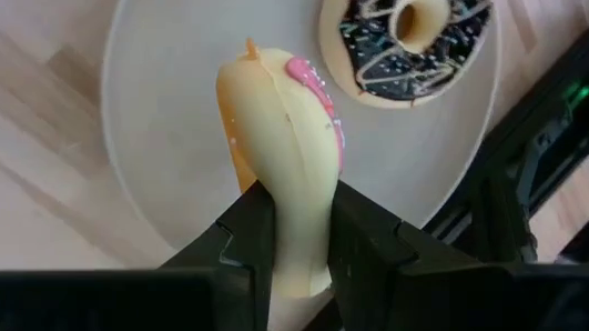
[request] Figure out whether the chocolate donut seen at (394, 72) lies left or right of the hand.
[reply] right
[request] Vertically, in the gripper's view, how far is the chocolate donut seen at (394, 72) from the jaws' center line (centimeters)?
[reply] up 2.4
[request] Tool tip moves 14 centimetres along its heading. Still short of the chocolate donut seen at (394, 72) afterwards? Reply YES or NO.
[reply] NO.
